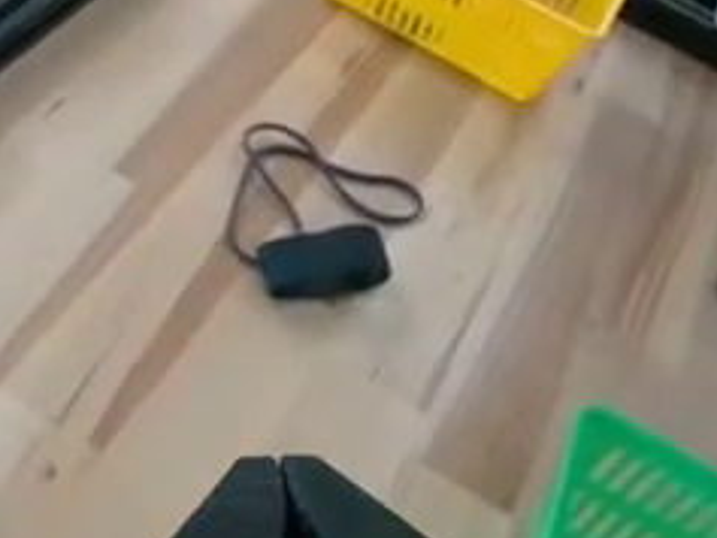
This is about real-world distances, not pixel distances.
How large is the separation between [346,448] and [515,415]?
3.04 inches

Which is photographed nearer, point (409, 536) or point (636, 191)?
point (409, 536)

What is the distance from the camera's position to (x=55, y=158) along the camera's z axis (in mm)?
396

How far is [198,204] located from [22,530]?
166 mm

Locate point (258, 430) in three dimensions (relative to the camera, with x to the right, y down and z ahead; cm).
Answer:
(-3.6, 5.8, 34.7)

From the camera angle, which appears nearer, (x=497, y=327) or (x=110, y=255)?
(x=110, y=255)

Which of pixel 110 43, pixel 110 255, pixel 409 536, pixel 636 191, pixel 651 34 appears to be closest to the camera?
pixel 409 536

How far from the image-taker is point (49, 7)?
44.0 centimetres

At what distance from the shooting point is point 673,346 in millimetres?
455

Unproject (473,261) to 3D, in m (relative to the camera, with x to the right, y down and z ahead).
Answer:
(0.048, -0.003, 0.446)

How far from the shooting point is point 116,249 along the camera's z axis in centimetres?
37.7

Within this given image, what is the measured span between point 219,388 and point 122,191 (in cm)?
9.9

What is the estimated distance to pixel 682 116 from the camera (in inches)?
23.06

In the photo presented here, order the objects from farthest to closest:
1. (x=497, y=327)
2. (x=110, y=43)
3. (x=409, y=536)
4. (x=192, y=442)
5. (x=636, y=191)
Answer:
1. (x=636, y=191)
2. (x=110, y=43)
3. (x=497, y=327)
4. (x=192, y=442)
5. (x=409, y=536)

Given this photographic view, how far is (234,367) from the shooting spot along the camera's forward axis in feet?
1.183

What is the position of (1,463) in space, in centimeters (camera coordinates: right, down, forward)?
(-11.6, 6.3, 30.1)

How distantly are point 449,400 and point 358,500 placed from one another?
0.299m

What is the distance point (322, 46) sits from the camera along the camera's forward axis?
51.3cm

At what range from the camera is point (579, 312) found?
449mm

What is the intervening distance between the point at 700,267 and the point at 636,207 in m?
0.042

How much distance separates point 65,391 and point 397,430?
12.4 cm

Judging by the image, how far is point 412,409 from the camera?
0.379 meters

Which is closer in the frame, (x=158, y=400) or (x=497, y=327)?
(x=158, y=400)
